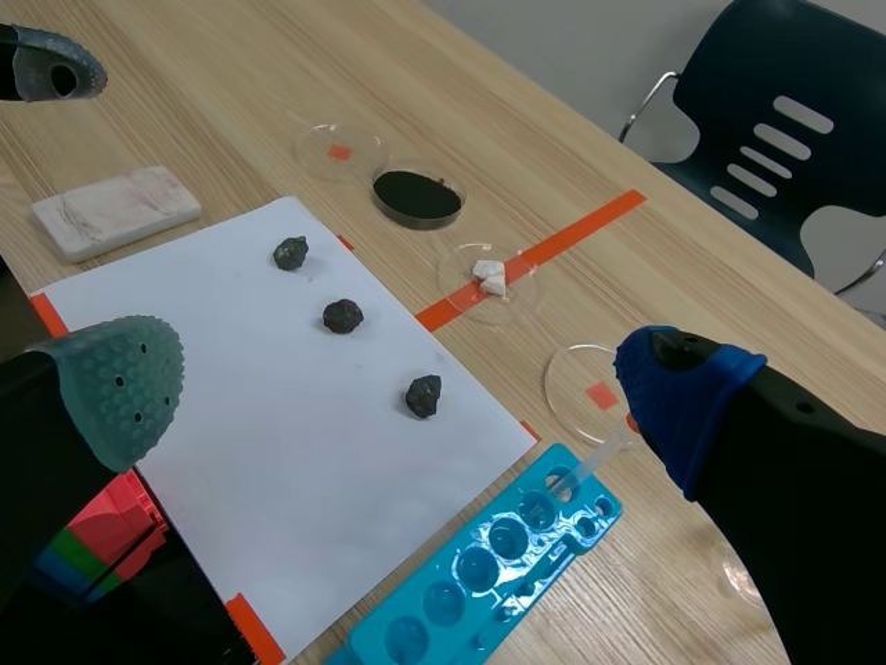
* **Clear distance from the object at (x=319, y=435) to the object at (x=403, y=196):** 0.055 meters
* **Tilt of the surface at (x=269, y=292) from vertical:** 89 deg
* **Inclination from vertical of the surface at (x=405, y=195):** 86 deg
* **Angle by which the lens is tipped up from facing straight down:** 38 deg
